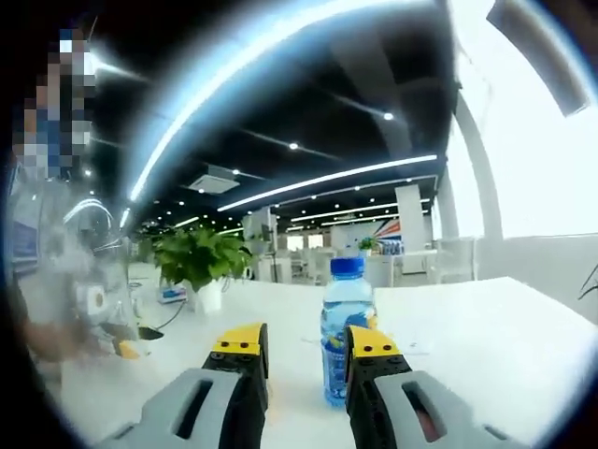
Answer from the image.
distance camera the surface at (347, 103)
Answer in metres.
2.19 m
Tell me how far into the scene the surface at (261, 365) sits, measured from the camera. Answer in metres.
0.07 m
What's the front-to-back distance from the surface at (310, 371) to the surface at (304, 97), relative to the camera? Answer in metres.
1.82 m
